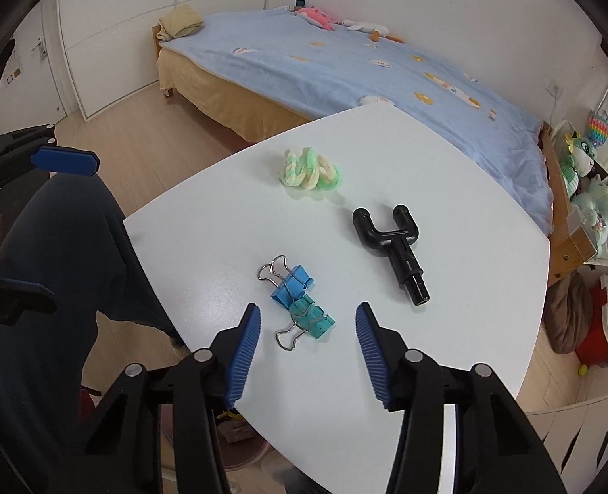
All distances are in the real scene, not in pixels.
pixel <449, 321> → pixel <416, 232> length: 3 inches
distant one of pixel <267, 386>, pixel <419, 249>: pixel <419, 249>
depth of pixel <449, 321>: 6 inches
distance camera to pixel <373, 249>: 7 inches
